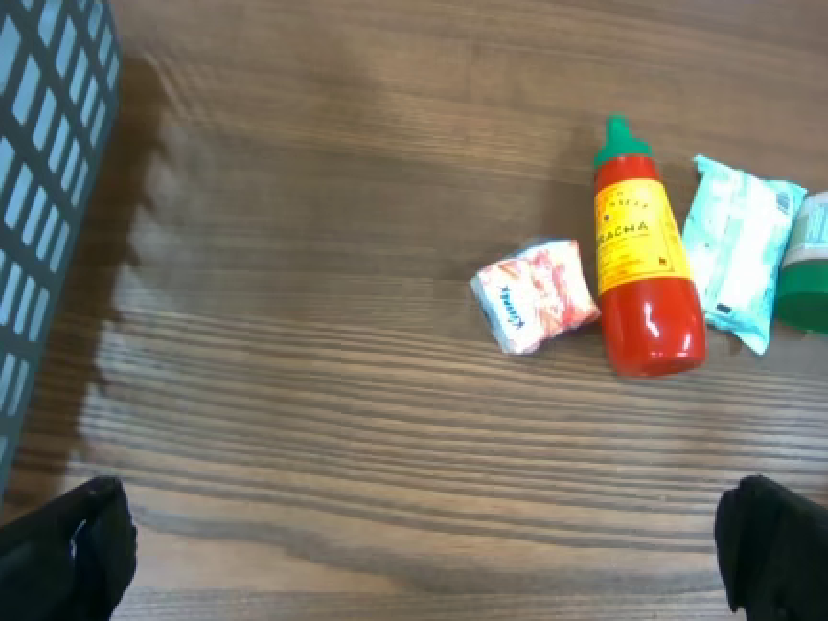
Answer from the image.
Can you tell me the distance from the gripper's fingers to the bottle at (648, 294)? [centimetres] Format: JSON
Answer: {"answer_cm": 30.5}
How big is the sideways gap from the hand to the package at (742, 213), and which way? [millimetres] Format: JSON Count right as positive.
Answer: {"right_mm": 213}
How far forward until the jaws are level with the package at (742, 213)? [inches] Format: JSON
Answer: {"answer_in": 13.4}
